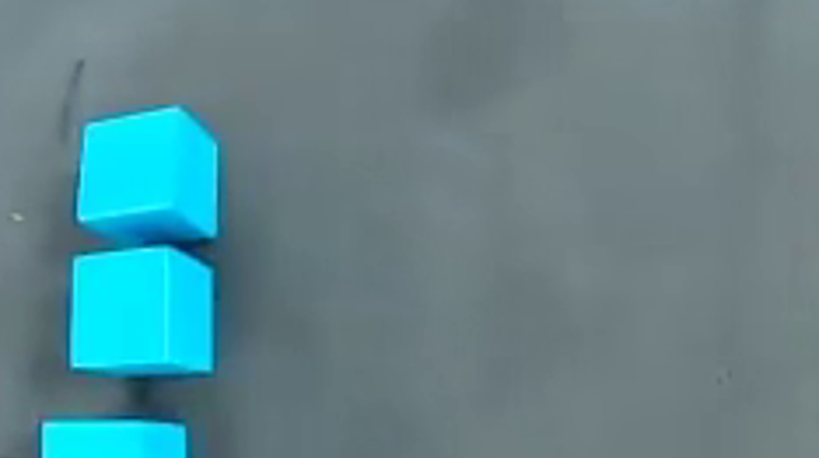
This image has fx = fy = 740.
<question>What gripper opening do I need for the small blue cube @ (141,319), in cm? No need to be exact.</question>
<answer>4 centimetres</answer>
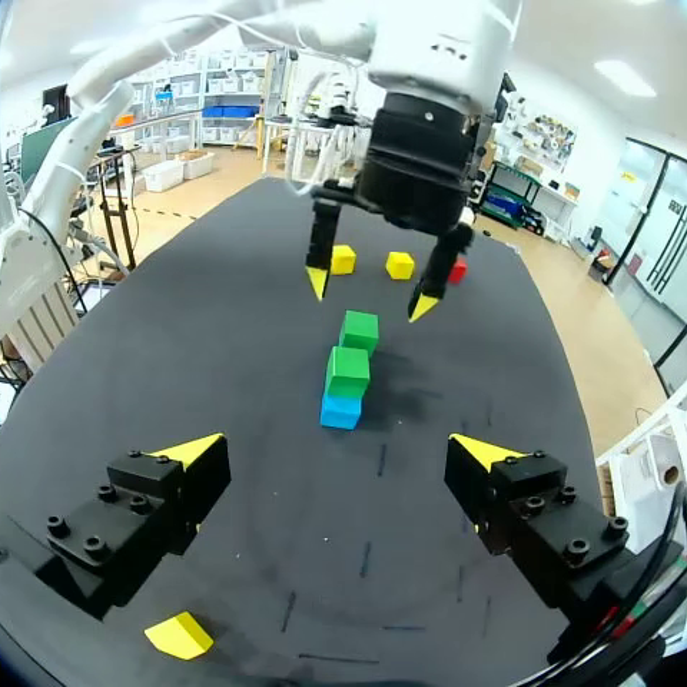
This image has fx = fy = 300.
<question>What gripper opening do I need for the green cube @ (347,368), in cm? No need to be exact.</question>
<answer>3 centimetres</answer>
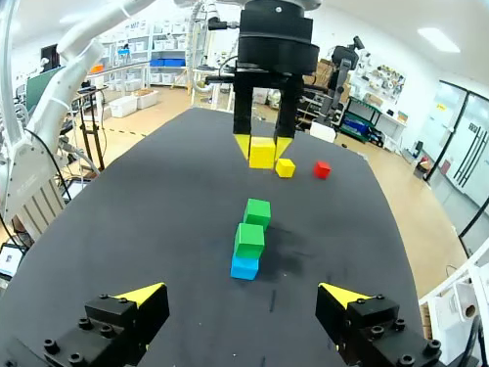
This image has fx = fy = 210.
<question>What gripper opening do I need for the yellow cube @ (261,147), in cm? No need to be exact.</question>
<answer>3 centimetres</answer>
